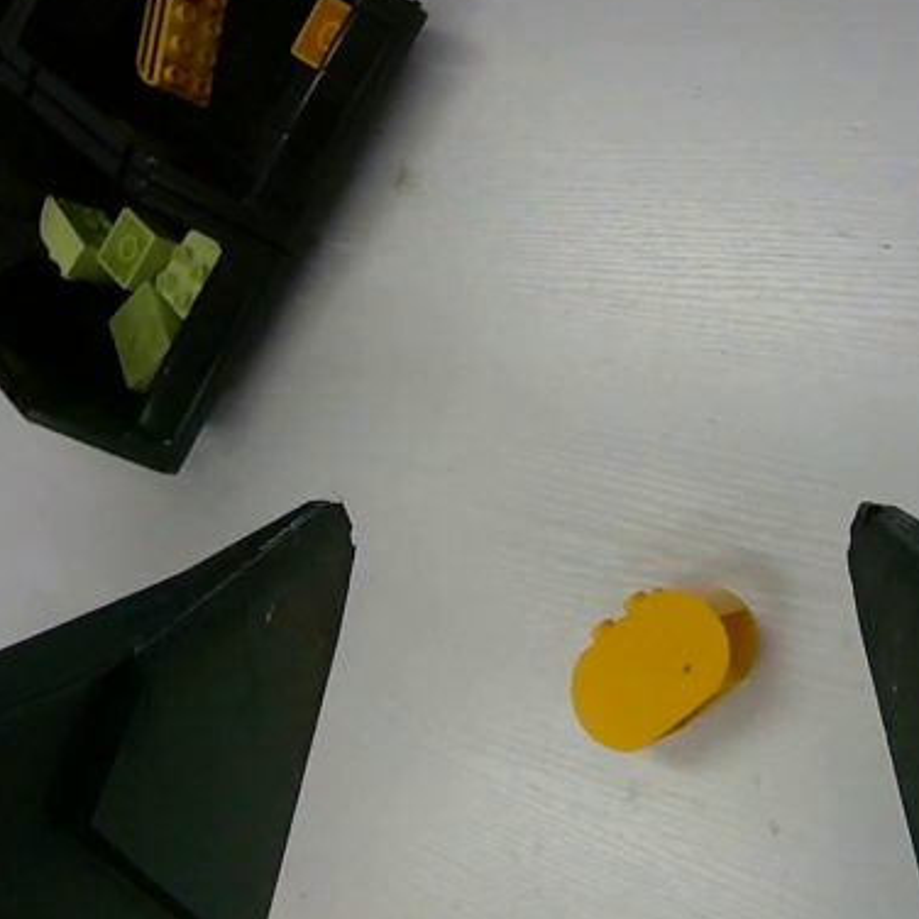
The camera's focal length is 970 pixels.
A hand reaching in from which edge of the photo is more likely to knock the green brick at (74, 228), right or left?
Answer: left
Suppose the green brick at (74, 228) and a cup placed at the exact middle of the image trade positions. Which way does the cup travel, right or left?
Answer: left
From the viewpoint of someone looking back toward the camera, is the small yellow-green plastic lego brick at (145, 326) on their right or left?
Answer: right
